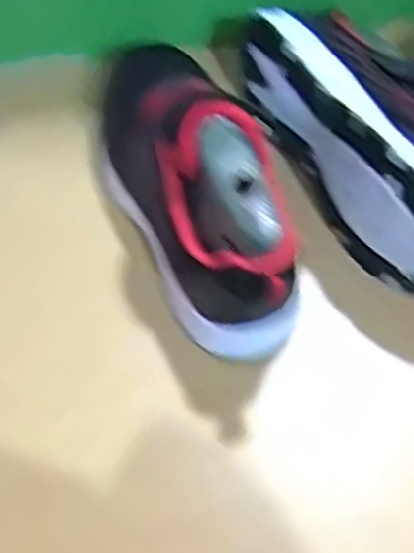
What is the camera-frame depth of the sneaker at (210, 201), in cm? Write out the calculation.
Edges: (126, 49), (284, 343)
True span across the line of sight ≈ 18.4 cm
Span in pixels = √((284 − 126)² + (343 − 49)²) = 334 px
Focal length ≈ 780 px
Distance from the camera = focal length × true span / span in pixels = 780 × 18.4 / 334 = 43.0 cm
